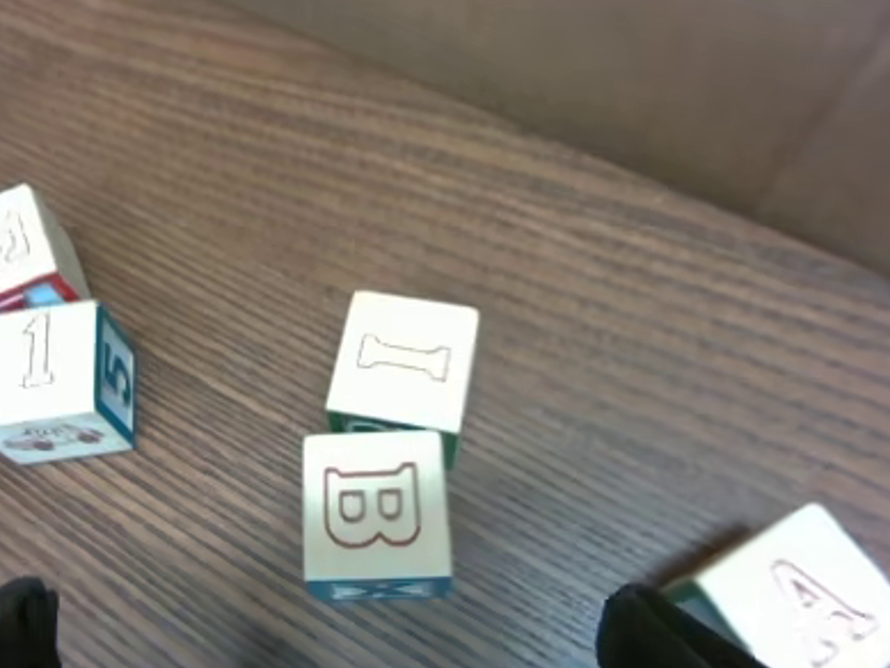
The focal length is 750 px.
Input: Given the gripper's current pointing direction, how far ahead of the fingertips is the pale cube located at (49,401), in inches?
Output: Around 3.0 inches.
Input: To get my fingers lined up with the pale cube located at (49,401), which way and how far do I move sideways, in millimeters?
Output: Left by 67 millimeters.
